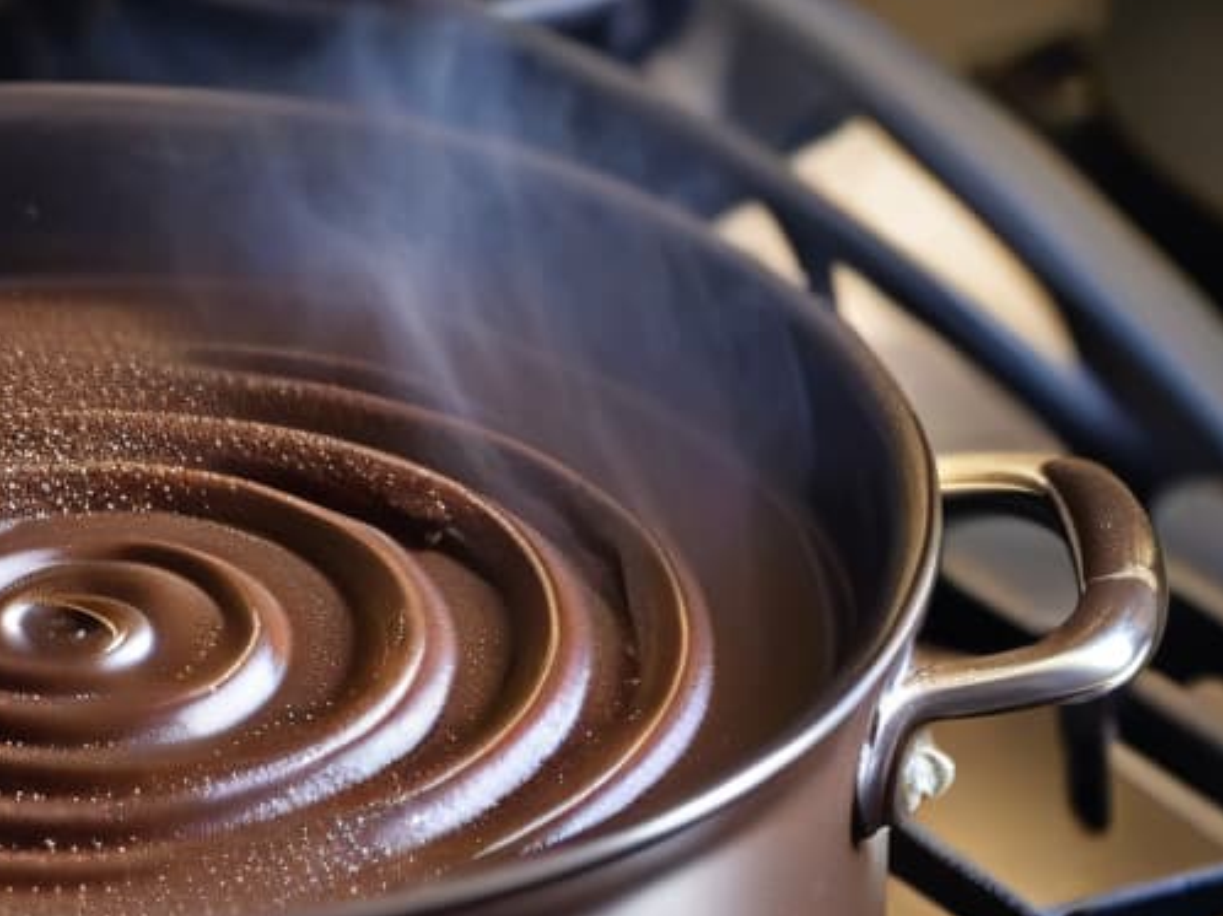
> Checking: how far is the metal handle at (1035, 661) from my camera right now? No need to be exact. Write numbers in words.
seventy-three centimetres
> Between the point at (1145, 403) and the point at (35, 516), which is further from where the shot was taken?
the point at (1145, 403)
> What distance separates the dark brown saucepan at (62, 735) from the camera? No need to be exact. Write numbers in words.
seventy-five centimetres
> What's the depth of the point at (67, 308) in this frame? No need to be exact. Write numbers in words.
ninety centimetres
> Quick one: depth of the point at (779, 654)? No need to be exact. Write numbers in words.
seventy-nine centimetres
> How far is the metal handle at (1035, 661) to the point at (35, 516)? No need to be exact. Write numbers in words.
seventeen centimetres
